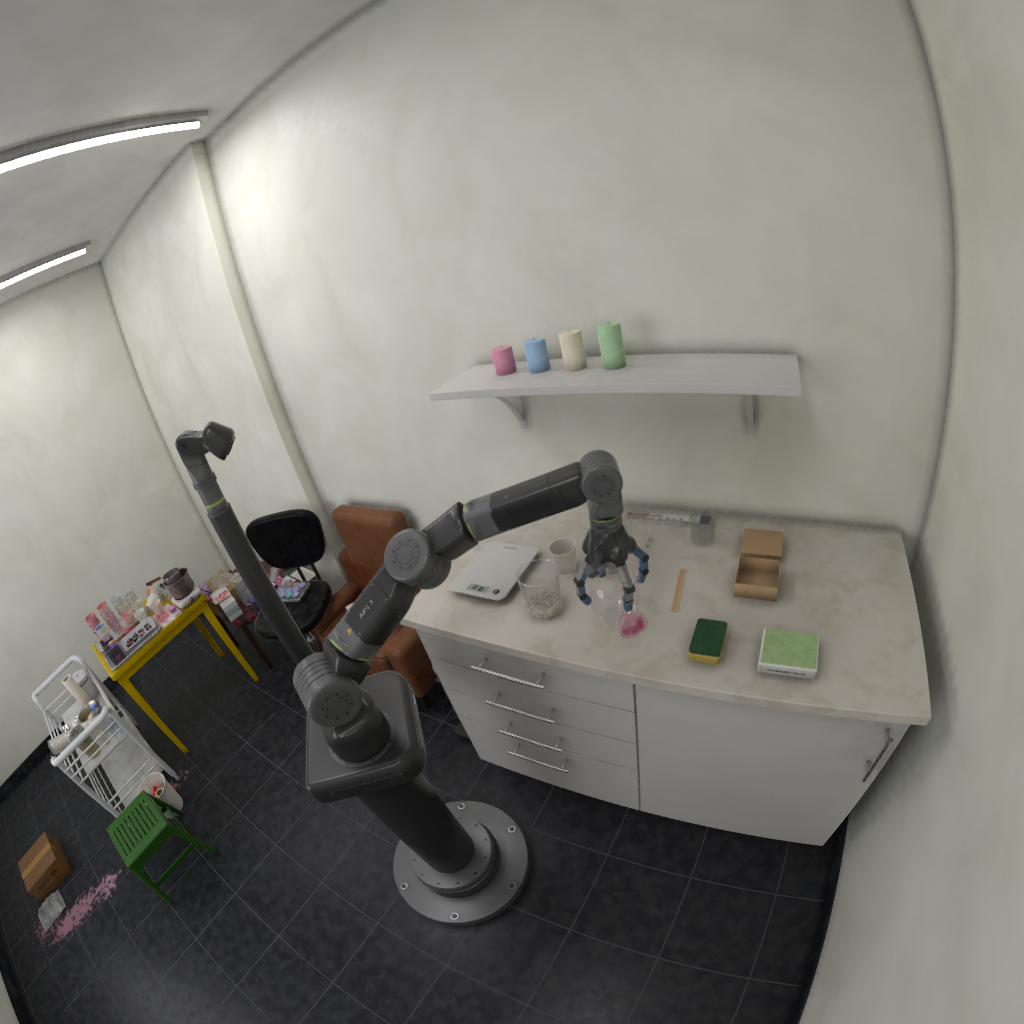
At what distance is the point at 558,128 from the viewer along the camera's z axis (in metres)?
0.918

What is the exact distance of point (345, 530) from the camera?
6.788ft

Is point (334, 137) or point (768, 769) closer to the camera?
point (768, 769)

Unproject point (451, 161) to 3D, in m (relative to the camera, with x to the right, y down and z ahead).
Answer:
(-0.163, -0.945, 1.080)

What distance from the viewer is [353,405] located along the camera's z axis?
70.05 inches

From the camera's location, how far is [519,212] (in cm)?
109.4

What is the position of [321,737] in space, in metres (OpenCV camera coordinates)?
(-0.436, 0.516, 0.981)

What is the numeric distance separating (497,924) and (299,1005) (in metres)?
0.773

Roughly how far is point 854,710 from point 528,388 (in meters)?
0.963

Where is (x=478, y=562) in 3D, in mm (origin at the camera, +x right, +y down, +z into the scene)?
(-91, 137, 1326)

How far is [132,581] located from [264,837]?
2134 mm

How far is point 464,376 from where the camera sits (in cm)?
132.8

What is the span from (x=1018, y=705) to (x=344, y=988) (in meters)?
1.889

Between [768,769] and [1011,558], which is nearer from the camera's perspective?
[1011,558]

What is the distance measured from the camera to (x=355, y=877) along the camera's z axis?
136.6cm

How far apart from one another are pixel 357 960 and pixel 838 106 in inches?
104.37

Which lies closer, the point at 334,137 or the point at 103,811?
the point at 334,137

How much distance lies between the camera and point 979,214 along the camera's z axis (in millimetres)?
478

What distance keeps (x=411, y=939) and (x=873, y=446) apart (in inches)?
78.14

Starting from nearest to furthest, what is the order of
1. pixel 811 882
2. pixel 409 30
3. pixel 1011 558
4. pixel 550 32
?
pixel 1011 558 → pixel 550 32 → pixel 409 30 → pixel 811 882

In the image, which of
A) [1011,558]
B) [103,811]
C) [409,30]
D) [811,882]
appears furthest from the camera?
[103,811]

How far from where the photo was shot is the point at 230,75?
0.952m

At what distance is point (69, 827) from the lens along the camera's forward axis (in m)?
1.477
